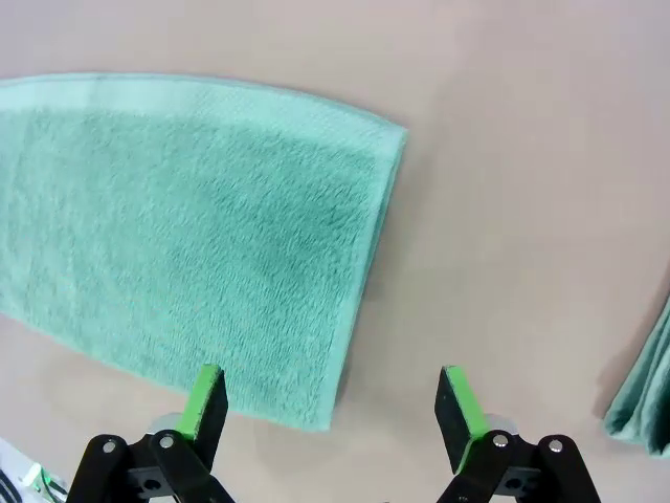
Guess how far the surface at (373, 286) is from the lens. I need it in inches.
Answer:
7.3 inches
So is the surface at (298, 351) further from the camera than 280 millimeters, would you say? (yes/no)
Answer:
No
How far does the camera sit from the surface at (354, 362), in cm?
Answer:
20.0 centimeters
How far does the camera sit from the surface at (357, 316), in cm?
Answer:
19.2 centimeters
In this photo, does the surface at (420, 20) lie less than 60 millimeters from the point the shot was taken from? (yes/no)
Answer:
No
